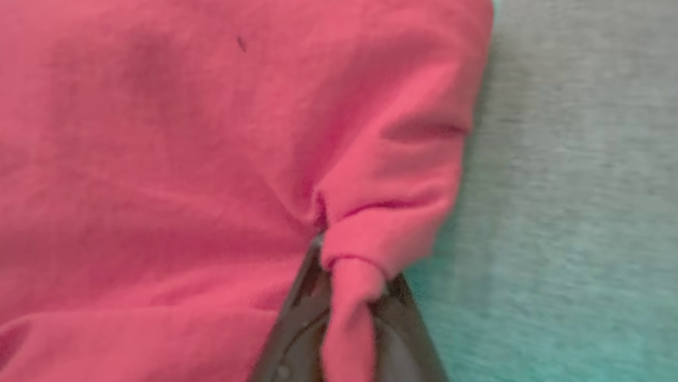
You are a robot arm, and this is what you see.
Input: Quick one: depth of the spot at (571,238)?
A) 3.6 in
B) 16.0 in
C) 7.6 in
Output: A) 3.6 in
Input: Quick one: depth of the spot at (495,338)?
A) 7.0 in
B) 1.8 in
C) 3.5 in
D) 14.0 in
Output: C) 3.5 in
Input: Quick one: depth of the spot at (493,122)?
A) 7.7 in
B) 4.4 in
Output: B) 4.4 in
